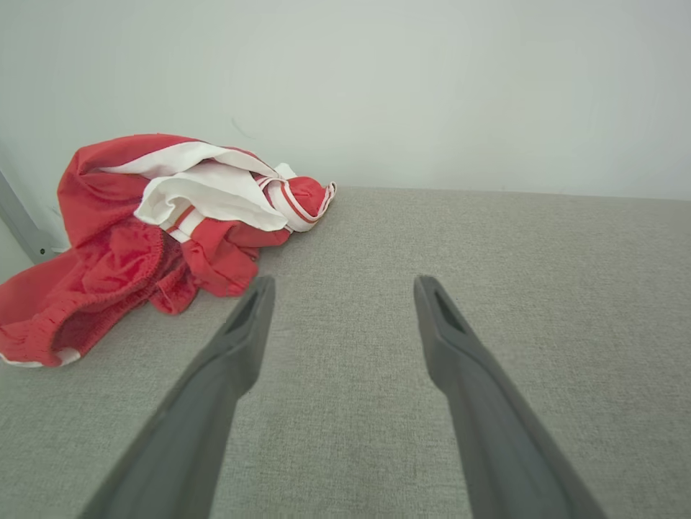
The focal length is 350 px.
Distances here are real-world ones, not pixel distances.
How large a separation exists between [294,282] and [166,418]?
0.773ft

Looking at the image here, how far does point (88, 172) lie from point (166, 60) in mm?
375

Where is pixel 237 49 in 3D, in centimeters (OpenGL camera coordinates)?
(-15.8, 30.8, -49.9)

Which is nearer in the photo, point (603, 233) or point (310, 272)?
point (310, 272)

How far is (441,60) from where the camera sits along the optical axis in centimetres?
48.4

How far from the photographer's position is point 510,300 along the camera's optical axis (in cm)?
27.5

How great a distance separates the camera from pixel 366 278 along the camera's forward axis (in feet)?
0.978

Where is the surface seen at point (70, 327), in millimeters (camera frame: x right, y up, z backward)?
(-201, -50, -249)

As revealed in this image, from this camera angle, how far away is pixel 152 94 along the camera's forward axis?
0.548 metres

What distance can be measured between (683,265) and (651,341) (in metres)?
0.119

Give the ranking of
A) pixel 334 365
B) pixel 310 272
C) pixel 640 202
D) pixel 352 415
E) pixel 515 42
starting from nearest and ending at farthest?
1. pixel 352 415
2. pixel 334 365
3. pixel 310 272
4. pixel 640 202
5. pixel 515 42

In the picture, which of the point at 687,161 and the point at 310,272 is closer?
the point at 310,272

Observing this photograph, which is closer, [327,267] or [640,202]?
[327,267]

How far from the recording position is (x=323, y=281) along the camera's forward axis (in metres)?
0.298

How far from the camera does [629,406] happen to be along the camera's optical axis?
0.699ft

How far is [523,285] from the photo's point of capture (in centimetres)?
28.7

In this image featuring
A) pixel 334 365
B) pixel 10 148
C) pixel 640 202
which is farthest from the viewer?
pixel 10 148

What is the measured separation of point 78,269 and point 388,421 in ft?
0.886

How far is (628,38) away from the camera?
44.6 centimetres

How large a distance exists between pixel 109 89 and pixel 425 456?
67.8cm

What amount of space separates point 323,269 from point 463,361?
0.237m

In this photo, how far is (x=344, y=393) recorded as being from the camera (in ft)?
0.738

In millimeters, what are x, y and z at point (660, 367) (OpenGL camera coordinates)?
(208, -72, -231)
